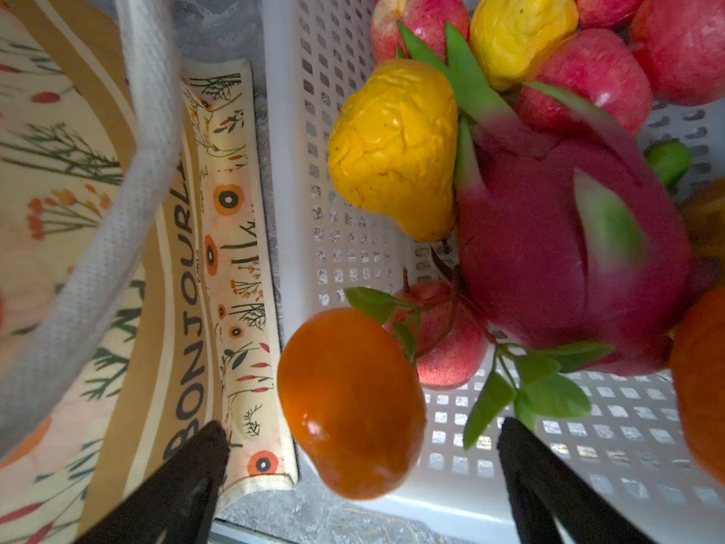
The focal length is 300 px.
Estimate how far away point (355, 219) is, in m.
0.180
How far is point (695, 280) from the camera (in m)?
0.115
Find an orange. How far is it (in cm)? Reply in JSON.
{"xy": [348, 400], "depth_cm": 9.5}
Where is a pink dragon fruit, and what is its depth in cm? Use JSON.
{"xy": [556, 254], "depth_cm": 11.4}
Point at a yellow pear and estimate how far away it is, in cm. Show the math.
Location: (391, 151)
Edges: (329, 143), (457, 147)
Span in pixels = sqrt((457 - 329)**2 + (147 - 143)**2) = 128 px
Physical span ~ 5.8 cm
Depth = focal length * physical span / span in pixels = 300 * 5.8 / 128 = 13.6 cm
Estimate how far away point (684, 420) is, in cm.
10.3
